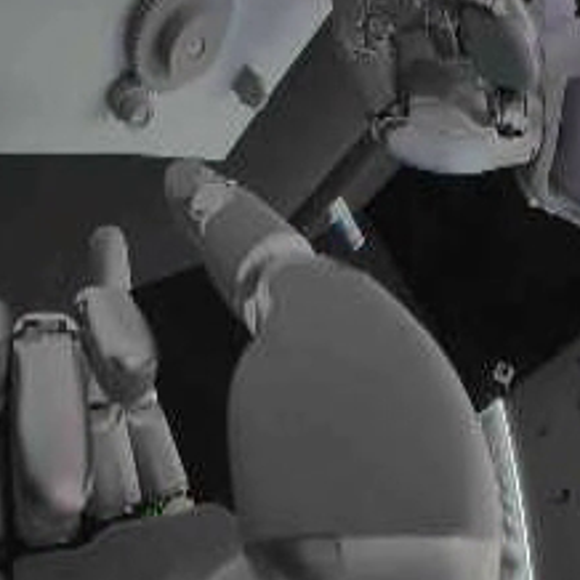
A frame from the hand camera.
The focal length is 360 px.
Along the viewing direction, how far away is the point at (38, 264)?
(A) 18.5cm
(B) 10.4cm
(A)
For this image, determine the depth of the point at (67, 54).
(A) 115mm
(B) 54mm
(A)
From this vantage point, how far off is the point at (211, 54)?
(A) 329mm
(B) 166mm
(B)
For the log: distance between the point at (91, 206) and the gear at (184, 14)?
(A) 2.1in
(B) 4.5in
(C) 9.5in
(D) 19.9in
(B)
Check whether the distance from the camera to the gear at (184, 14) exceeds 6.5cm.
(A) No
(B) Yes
(B)
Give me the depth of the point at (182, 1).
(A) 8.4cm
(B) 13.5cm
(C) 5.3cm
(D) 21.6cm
(B)
